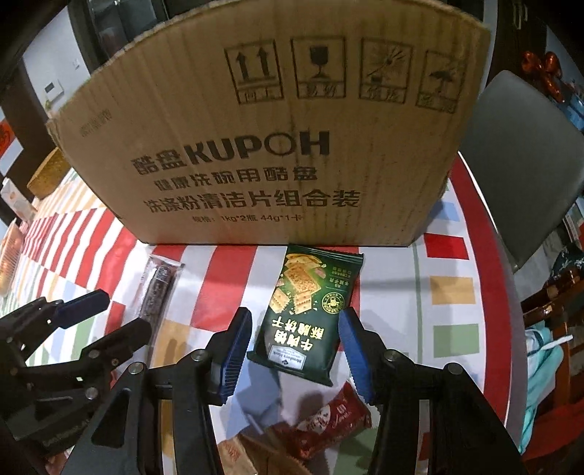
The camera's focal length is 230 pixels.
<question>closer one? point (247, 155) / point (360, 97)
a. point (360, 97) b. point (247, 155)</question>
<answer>a</answer>
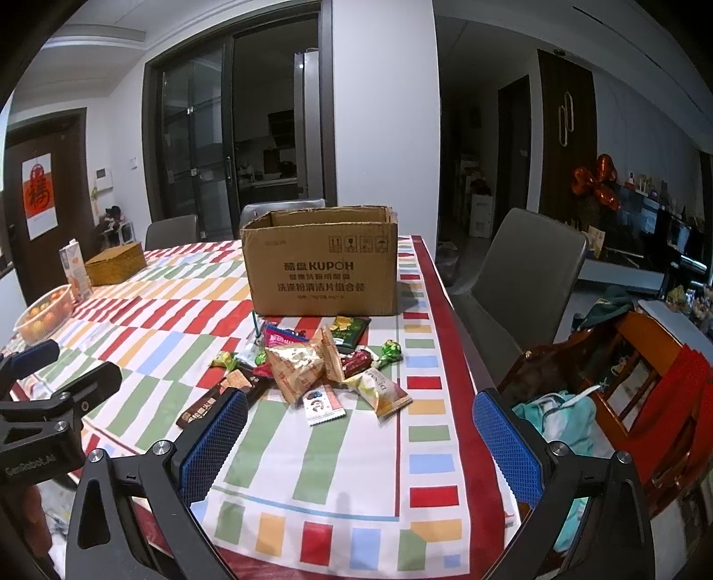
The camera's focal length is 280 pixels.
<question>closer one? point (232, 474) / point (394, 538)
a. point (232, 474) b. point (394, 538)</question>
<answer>b</answer>
